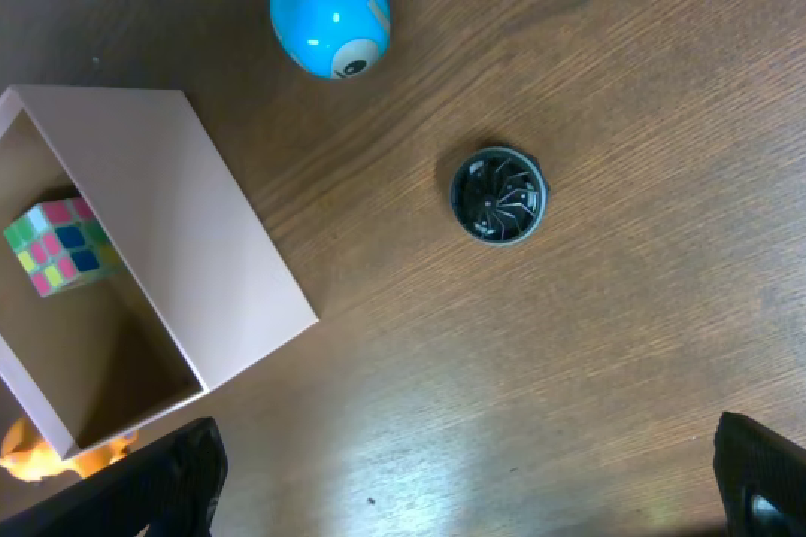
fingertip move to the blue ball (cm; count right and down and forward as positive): -6.2, -7.8, +18.4
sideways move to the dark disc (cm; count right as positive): +2.1
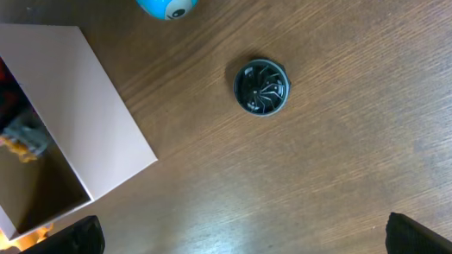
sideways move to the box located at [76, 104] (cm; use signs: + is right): -16.6
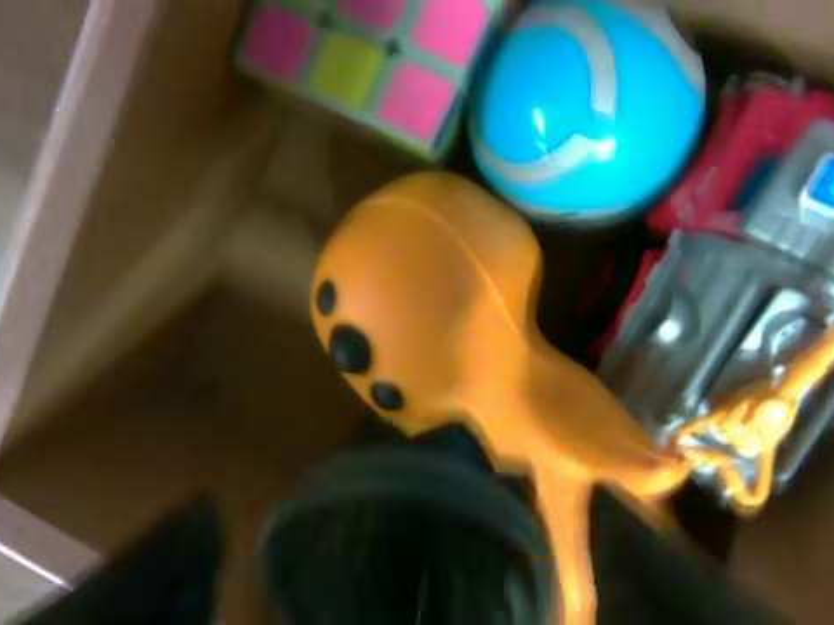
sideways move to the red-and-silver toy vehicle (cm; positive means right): +8.2
